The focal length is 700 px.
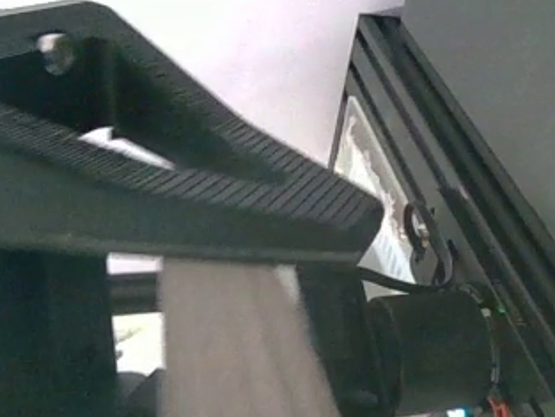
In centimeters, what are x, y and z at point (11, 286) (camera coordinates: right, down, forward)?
(-4.6, 1.4, 13.0)

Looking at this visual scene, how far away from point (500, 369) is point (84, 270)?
0.814 ft

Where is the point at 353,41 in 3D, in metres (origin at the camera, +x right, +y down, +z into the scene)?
(0.065, -0.140, 0.588)

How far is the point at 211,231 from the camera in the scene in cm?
9.8

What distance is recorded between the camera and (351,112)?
0.592 m

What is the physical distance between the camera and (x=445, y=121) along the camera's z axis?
0.420 metres

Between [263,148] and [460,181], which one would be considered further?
[460,181]

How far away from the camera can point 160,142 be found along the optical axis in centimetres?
12.9

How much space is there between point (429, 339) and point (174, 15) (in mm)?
343

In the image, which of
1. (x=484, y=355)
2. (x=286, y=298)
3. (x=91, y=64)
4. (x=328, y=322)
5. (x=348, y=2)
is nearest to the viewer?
(x=286, y=298)

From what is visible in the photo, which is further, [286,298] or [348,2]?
[348,2]

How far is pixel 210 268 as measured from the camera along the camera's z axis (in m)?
0.098

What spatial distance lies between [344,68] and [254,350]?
1.776ft

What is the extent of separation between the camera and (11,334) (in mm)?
131

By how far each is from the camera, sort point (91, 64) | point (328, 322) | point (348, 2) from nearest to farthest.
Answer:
point (91, 64)
point (328, 322)
point (348, 2)

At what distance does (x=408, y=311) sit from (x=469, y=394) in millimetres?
53

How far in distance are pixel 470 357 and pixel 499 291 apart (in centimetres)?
3.7

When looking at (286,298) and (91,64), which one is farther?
(91,64)

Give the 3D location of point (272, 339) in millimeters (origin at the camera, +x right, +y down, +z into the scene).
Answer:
(-1, 16, 87)

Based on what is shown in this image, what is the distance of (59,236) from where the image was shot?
97 millimetres

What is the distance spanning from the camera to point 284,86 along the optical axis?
0.608 m

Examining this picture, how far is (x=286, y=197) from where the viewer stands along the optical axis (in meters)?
0.103

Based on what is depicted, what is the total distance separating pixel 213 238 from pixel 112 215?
14 millimetres
